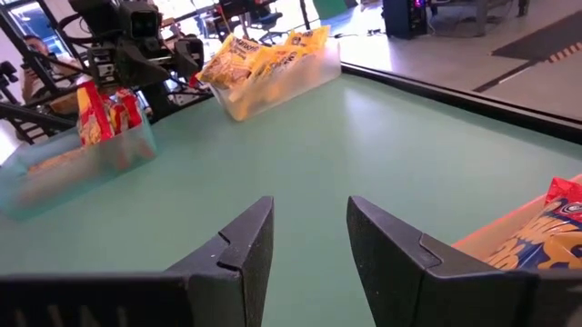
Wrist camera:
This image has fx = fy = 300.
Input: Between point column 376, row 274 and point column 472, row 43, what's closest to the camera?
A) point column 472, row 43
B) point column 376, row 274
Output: B) point column 376, row 274
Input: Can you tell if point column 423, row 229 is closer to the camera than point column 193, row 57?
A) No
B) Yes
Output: B) Yes
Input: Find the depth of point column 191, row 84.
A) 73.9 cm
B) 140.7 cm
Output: A) 73.9 cm
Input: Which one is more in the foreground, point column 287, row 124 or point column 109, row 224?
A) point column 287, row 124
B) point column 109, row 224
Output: B) point column 109, row 224
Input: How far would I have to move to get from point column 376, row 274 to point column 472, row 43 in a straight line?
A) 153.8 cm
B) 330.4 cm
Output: B) 330.4 cm
